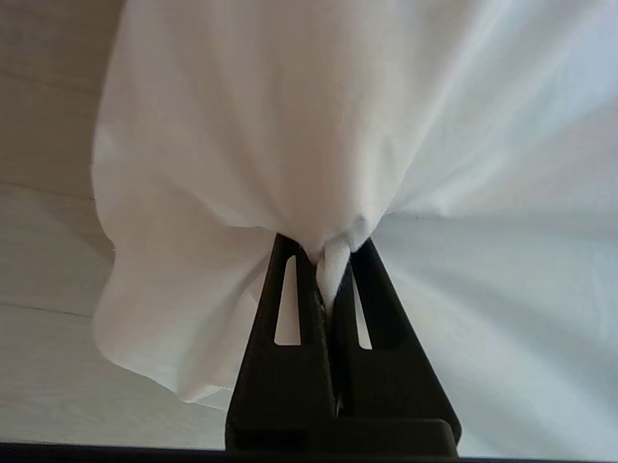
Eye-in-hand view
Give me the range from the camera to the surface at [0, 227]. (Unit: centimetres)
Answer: ~66.5 cm
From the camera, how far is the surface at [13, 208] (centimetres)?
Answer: ~67.2 cm
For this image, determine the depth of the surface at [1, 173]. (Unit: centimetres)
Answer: ~67.4 cm
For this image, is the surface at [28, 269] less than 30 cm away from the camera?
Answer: no
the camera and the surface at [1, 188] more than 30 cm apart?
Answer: yes
